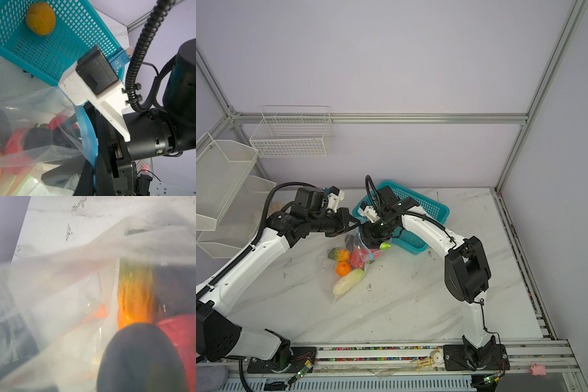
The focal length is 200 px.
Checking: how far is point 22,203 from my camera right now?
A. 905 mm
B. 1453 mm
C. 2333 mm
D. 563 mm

D. 563 mm

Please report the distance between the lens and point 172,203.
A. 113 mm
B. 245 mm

B. 245 mm

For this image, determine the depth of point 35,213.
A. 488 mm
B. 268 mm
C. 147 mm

A. 488 mm

